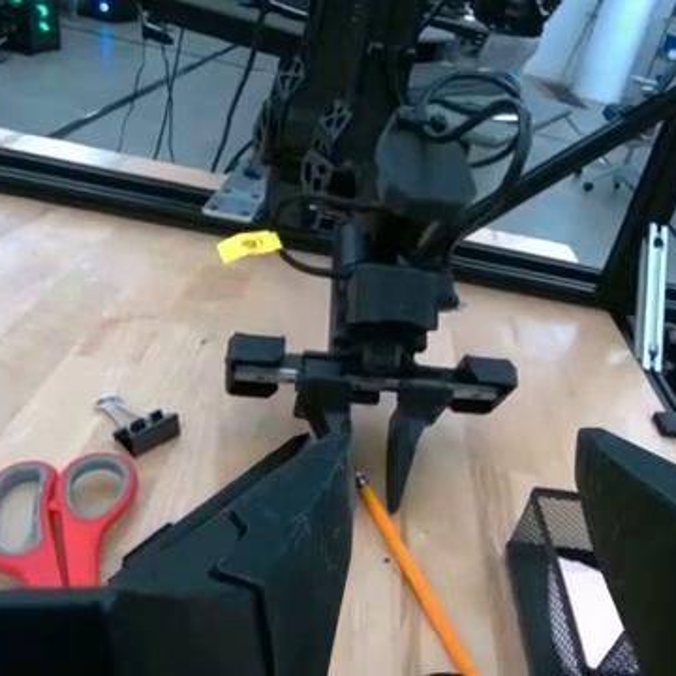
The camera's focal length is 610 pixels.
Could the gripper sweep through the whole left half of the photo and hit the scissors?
Yes.
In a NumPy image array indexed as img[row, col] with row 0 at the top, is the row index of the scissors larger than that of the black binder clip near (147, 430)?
Yes.
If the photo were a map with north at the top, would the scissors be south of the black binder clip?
Yes.
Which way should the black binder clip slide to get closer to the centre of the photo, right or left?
Right.
